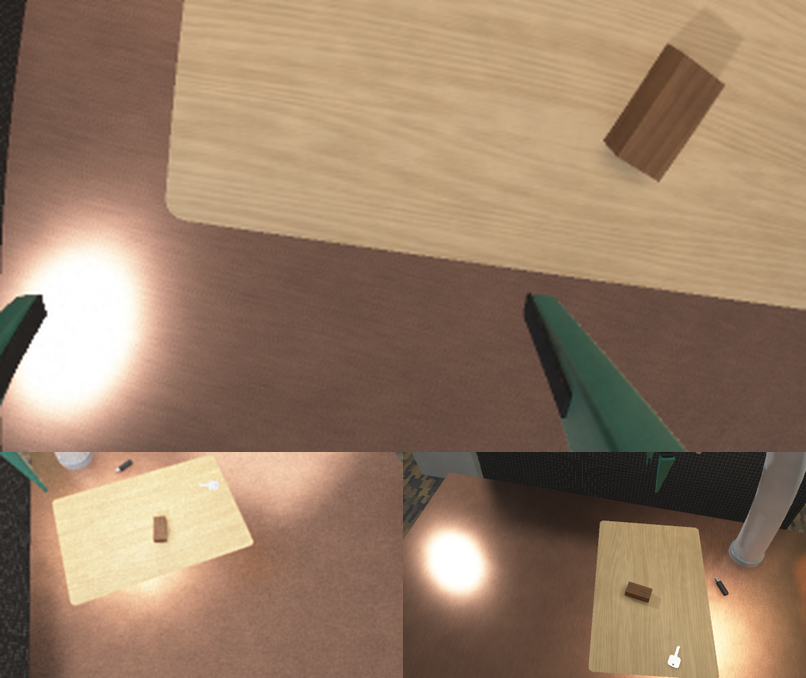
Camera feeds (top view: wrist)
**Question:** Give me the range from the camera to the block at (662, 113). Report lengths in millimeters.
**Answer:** About 310 millimeters.

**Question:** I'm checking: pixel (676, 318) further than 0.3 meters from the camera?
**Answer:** Yep

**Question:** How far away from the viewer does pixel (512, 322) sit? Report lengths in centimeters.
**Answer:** Depth: 39.0 centimeters.

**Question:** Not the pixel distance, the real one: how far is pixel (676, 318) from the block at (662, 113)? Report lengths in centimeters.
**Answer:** Best guess: 15.6 centimeters.

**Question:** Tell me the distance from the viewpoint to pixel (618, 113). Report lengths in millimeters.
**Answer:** Around 329 millimeters.

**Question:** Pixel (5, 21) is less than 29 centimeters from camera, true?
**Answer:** Nope

